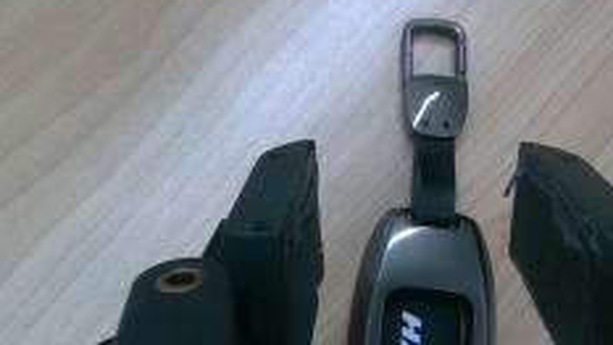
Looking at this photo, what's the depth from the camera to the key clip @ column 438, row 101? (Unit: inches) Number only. 7.1
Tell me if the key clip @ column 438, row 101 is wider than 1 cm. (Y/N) Y
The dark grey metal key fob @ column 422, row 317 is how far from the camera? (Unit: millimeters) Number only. 164
